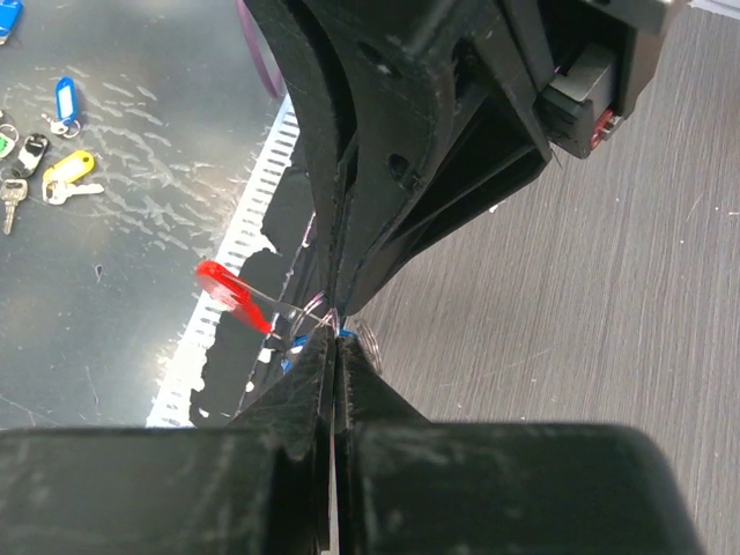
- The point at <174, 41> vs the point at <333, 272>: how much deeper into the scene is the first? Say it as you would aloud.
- three hundred forty-eight millimetres
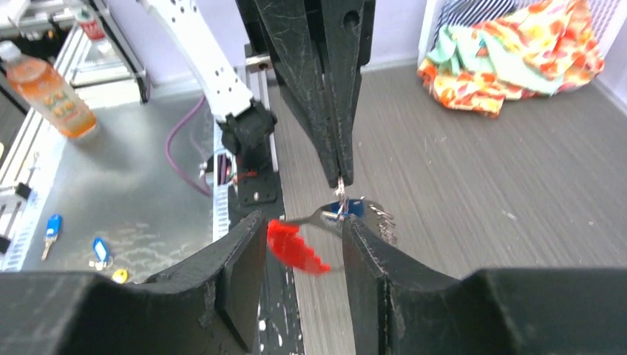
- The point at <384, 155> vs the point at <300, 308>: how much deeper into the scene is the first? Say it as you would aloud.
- one hundred forty-six millimetres
